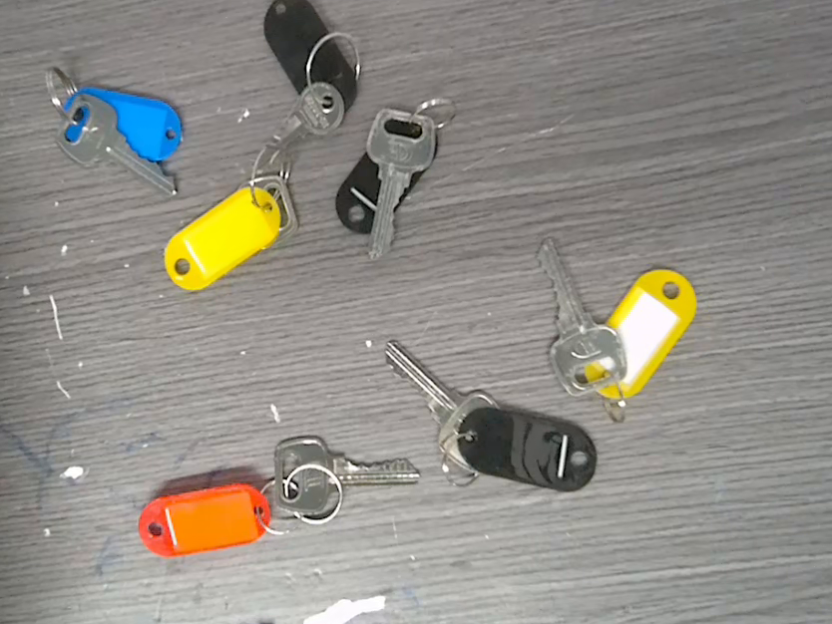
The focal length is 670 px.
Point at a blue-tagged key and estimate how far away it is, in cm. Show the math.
Location: (150, 120)
Edges: (86, 88), (178, 145)
Apparent size = sqrt((178 - 86)^2 + (145 - 88)^2) = 108 px
True size: about 4.3 cm
Depth = focal length * true size / apparent size = 670 * 4.3 / 108 = 26.7 cm
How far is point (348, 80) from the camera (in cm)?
25.9
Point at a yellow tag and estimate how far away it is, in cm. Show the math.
Location: (235, 228)
Edges: (169, 273), (277, 202)
Apparent size = sqrt((277 - 169)^2 + (273 - 202)^2) = 129 px
True size: about 5.0 cm
Depth = focal length * true size / apparent size = 670 * 5.0 / 129 = 26.0 cm
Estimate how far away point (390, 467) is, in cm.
24.8
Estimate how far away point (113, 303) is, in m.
0.265
